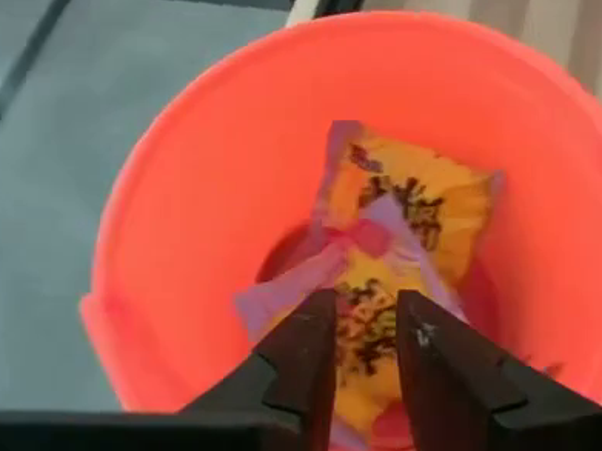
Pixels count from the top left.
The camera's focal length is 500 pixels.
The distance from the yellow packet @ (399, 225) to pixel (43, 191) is 144.7 cm.
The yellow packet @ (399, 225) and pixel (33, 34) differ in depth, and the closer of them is the yellow packet @ (399, 225).
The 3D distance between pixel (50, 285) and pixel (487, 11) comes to 129.7 cm.
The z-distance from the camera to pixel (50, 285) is 130.6 cm.
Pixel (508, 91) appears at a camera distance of 14.9 cm.
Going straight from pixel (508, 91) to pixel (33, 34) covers 188.8 cm.
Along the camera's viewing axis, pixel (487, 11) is 28.7 cm out.
